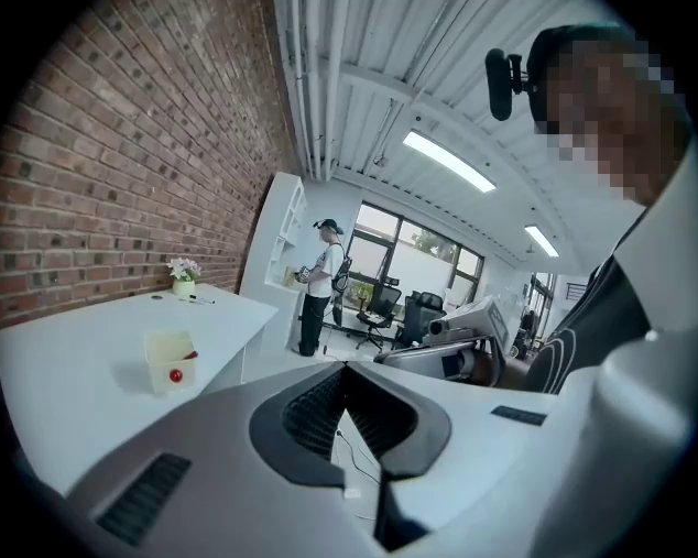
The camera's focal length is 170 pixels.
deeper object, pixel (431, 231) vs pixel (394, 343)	Pixel (431, 231).
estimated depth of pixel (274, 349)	1.66 meters.
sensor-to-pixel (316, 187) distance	2.69 meters.
